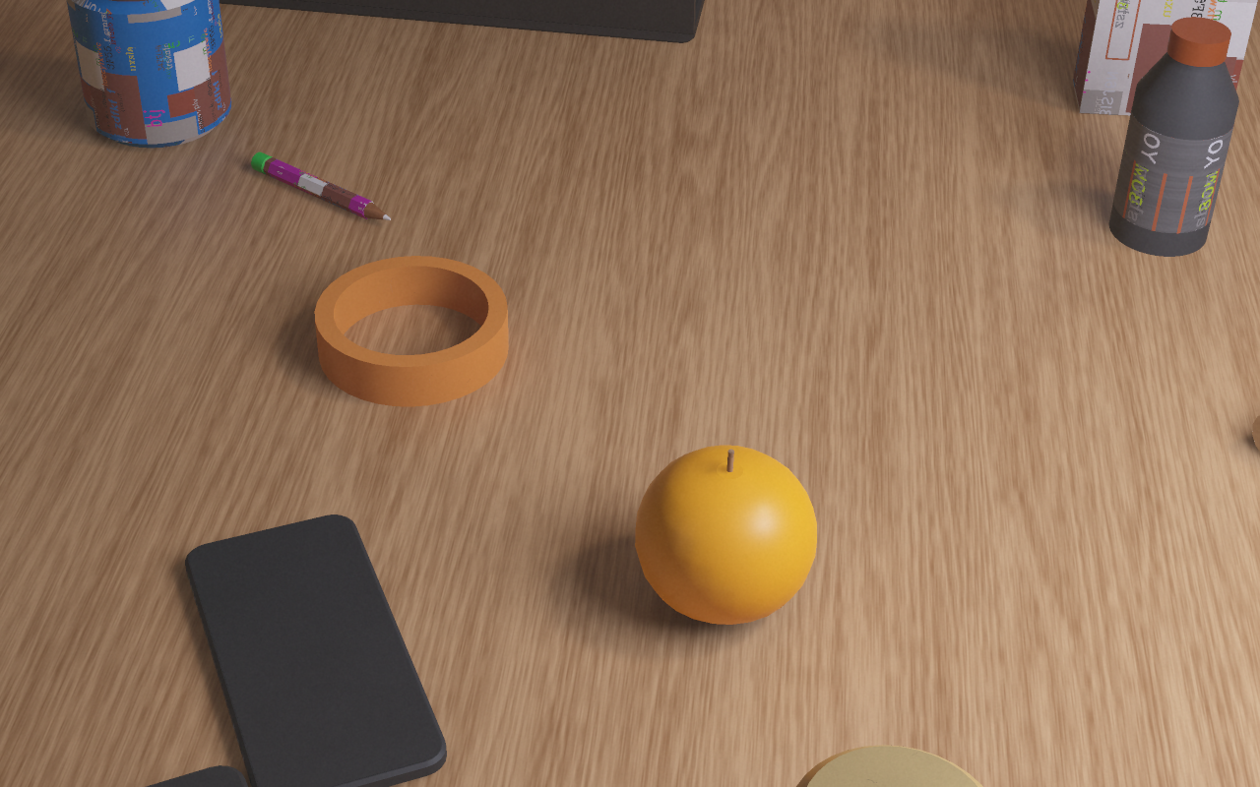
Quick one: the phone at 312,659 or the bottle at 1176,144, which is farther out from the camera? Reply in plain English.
Between the phone at 312,659 and the bottle at 1176,144, the one that lies farther from the camera is the bottle.
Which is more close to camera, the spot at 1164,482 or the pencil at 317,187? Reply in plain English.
Comparing the spot at 1164,482 with the pencil at 317,187, the nearer to the camera is the spot at 1164,482.
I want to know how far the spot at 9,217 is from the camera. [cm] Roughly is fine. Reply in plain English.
The distance from the camera to the spot at 9,217 is 105 centimetres.
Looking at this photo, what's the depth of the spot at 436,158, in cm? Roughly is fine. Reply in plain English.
The spot at 436,158 sits 111 centimetres from the camera.
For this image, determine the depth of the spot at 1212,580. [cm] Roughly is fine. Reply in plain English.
The range from the camera to the spot at 1212,580 is 84 centimetres.
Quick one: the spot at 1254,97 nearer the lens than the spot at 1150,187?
no
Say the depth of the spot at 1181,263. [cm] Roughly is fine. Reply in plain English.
The range from the camera to the spot at 1181,263 is 104 centimetres.
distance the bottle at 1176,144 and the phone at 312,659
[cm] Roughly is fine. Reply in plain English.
From the bottle at 1176,144 to the phone at 312,659 it is 52 centimetres.
